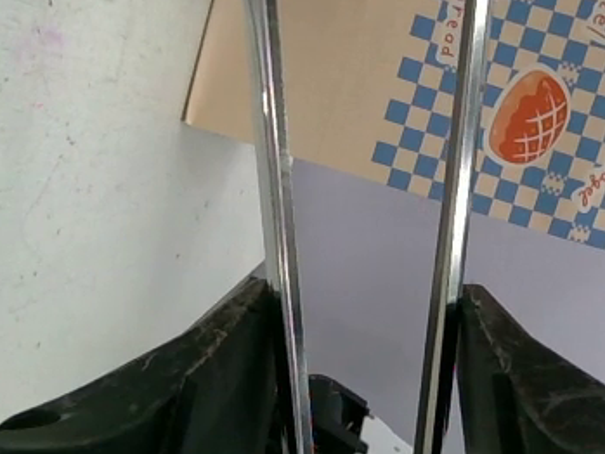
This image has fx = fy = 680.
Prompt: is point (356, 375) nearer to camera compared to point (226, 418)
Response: No

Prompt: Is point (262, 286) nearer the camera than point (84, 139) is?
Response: Yes

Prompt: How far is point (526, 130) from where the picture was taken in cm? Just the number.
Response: 36.1

